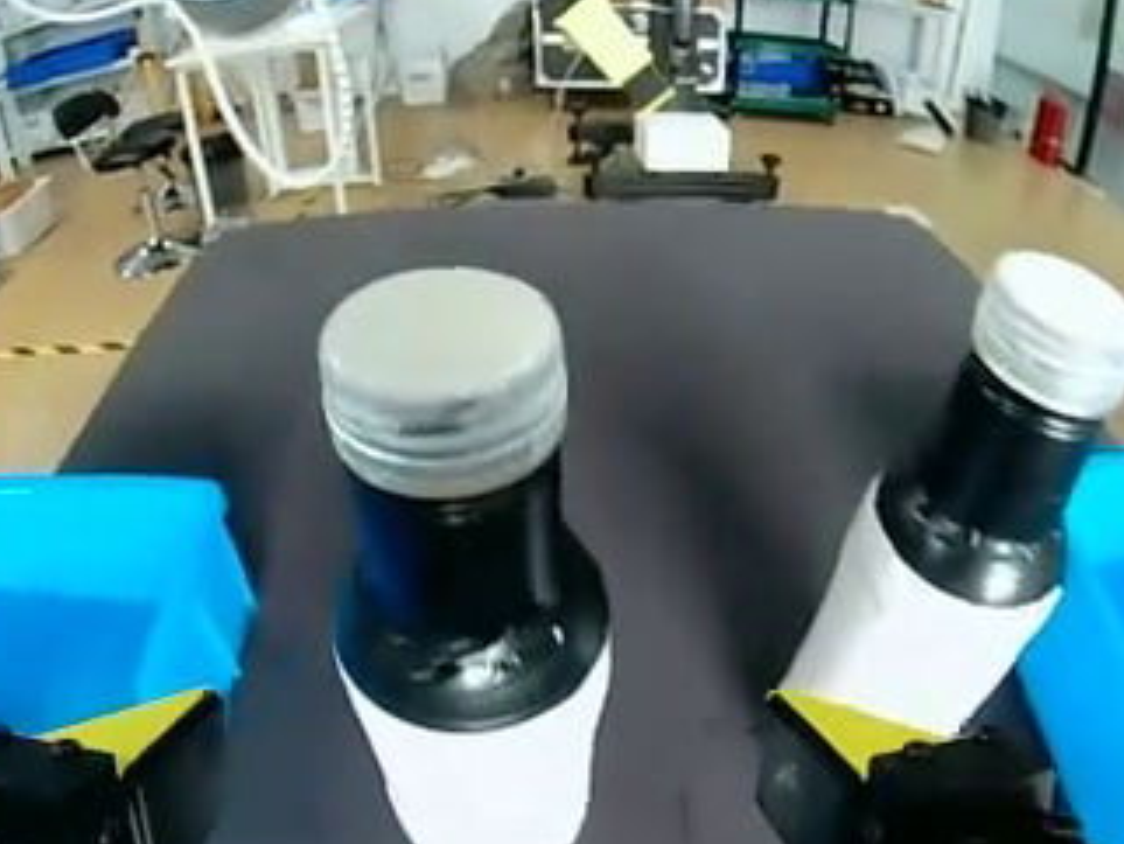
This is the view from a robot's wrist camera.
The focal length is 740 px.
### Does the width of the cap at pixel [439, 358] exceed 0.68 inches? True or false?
True.

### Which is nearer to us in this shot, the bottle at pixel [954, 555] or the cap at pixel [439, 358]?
The cap.

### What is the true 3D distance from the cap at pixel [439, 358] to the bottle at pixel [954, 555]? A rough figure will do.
Approximately 5 inches.

